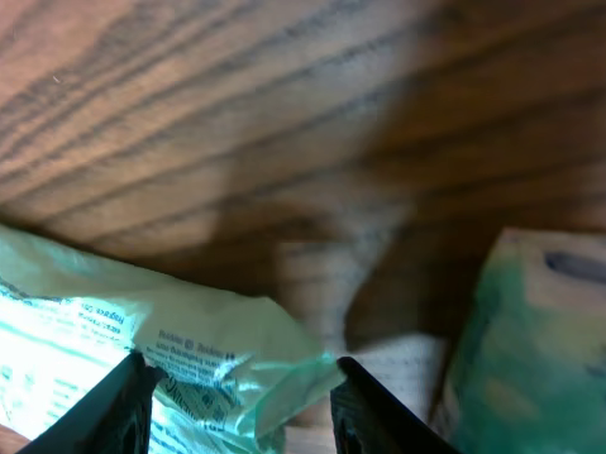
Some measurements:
The lateral and vertical move bringing the gripper in line with the green packet at 55,307 is 50 mm left and 9 mm up.
Only counting the approach direction, the green packet at 55,307 is forward of the fingertip plane by 14 mm.
